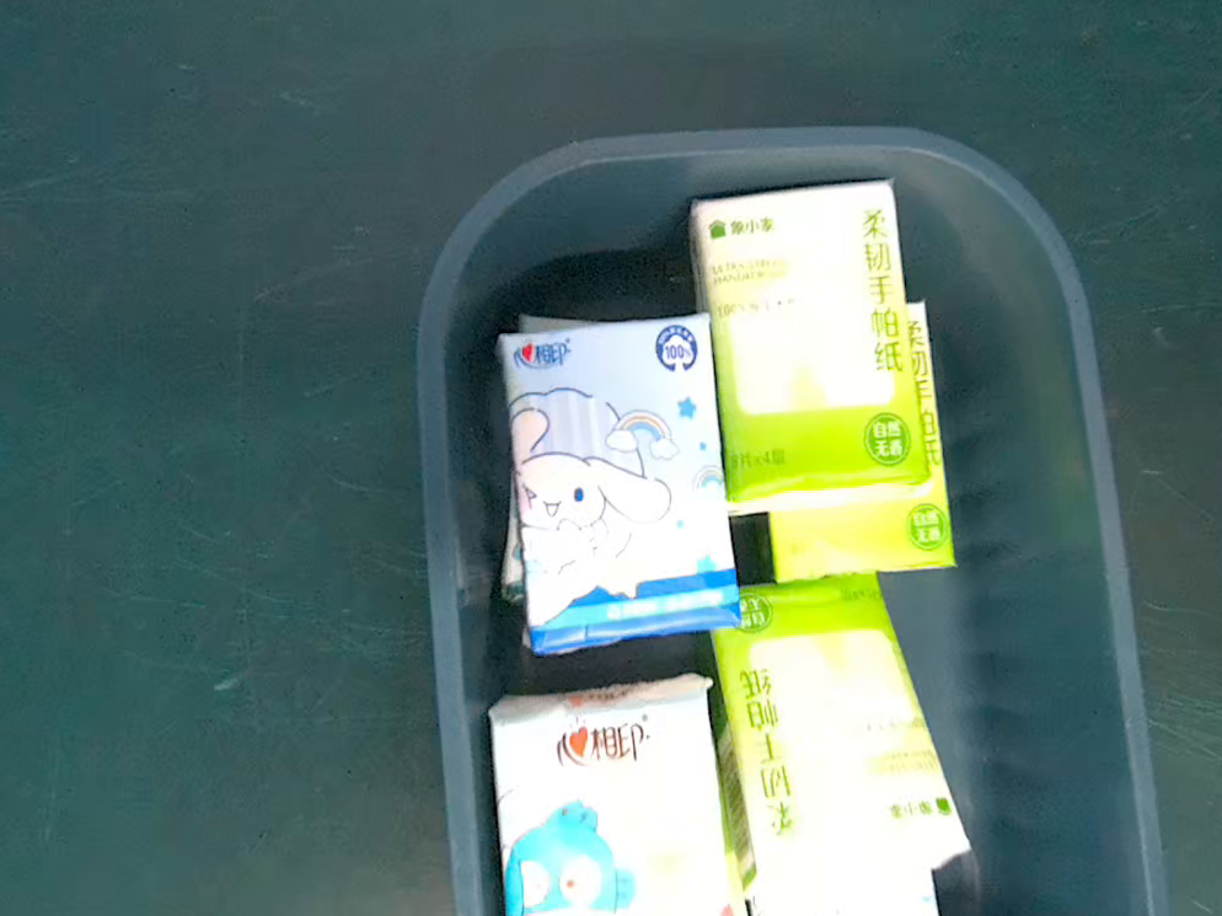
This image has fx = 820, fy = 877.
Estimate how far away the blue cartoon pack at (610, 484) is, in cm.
20.3
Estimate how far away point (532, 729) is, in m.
0.194
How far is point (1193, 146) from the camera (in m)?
0.287
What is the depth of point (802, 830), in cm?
19.8
